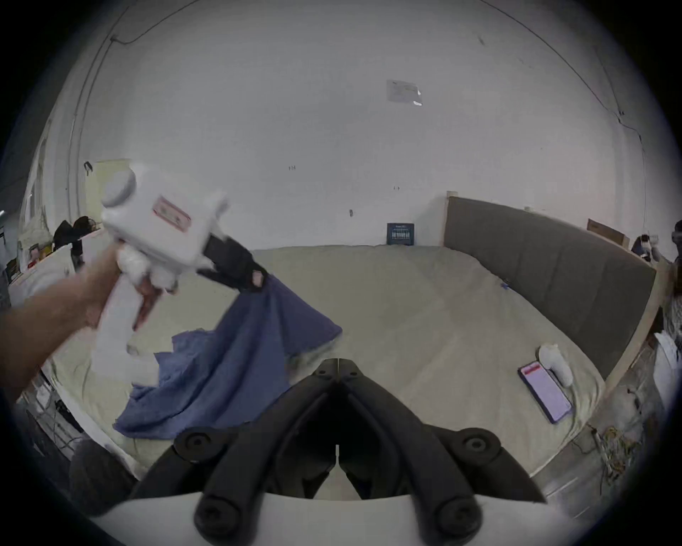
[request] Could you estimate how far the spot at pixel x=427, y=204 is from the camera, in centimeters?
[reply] ~112.9 cm
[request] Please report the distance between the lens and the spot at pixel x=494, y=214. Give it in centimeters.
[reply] ~65.2 cm
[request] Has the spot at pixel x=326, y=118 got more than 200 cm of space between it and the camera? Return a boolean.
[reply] False
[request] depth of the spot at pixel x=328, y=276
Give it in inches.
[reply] ~29.5 in
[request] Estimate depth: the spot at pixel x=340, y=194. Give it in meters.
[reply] ~1.106 m
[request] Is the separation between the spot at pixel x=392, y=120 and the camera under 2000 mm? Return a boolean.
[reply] True
